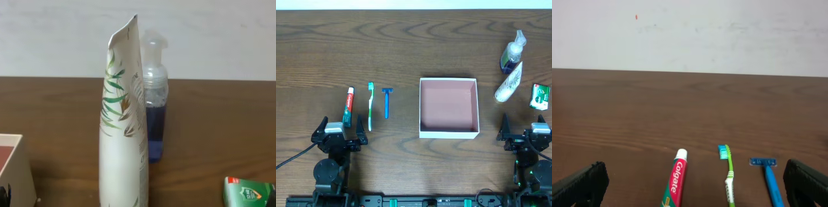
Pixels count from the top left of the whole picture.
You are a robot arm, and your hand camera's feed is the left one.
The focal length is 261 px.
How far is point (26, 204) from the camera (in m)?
0.276
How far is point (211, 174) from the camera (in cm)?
35.2
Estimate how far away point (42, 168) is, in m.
0.348
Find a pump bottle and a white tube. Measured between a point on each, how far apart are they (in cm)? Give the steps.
Pump bottle: pixel (154, 124), depth ≈ 33.5 cm
White tube: pixel (123, 148), depth ≈ 20.6 cm
Difference in the image plane ≈ 3.7 cm
Depth difference = 33.5 - 20.6 = 12.9 cm
Distance = √(difference in the image plane² + depth difference²) = √(3.7² + 12.9²) = 13.4 cm
